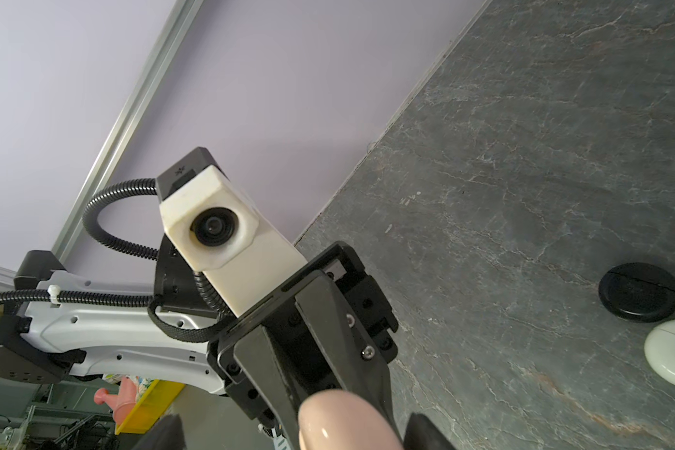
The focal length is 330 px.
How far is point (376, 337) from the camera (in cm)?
18.7
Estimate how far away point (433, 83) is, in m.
0.580
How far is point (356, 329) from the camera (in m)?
0.164
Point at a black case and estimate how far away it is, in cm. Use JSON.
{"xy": [639, 292], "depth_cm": 27.7}
